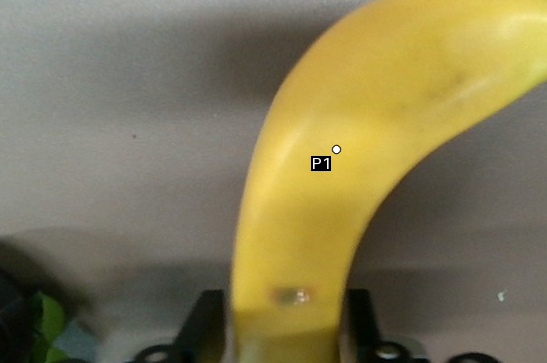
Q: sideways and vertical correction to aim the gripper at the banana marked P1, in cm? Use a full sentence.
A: To face the banana marked P1 head-on, the hand should translate 1.5 cm right and 6.5 cm up.
